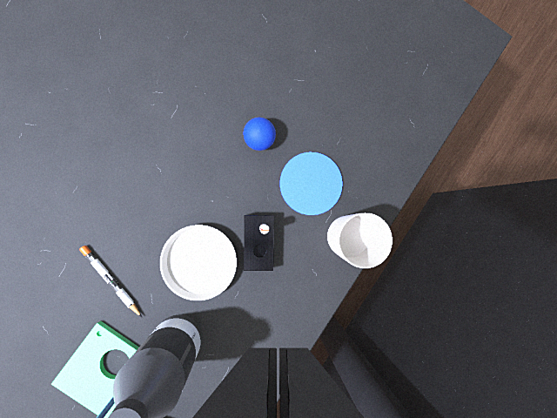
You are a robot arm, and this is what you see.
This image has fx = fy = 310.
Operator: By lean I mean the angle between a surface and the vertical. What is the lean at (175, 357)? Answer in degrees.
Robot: 0 deg
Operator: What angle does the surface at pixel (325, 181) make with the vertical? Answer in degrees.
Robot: 90 deg
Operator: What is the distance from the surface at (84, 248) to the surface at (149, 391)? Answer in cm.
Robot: 22.7cm
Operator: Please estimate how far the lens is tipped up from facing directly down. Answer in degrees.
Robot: 4 deg
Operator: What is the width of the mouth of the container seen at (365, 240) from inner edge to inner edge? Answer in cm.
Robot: 6.5cm
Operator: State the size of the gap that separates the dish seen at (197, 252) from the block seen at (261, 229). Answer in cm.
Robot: 1.0cm
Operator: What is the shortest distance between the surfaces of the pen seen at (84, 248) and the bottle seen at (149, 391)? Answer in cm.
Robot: 2.4cm
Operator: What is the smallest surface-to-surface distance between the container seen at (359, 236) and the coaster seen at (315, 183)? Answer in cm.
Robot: 1.8cm
